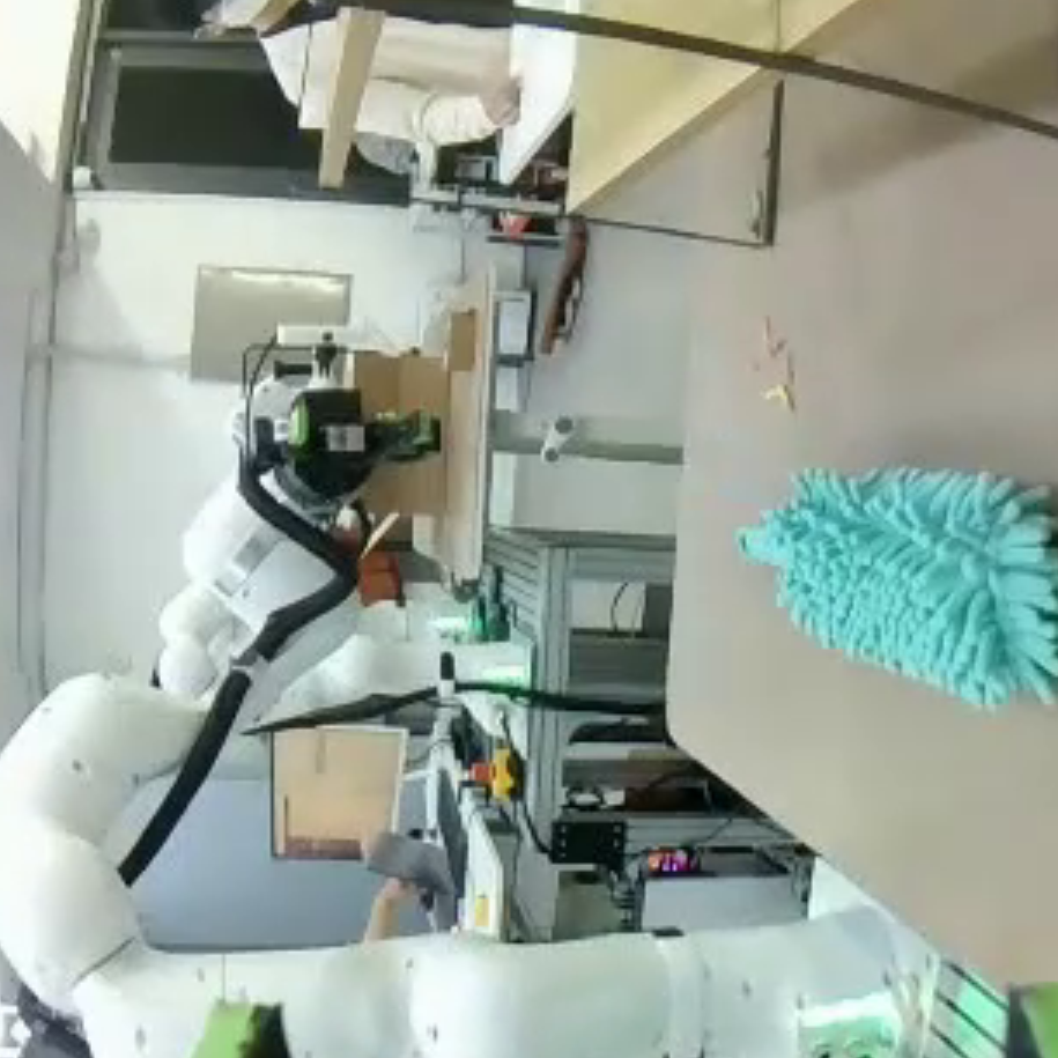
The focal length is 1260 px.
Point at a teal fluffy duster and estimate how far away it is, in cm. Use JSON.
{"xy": [917, 570], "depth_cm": 61.6}
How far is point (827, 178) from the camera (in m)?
0.820
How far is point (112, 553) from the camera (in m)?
5.954
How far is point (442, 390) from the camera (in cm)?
256.3
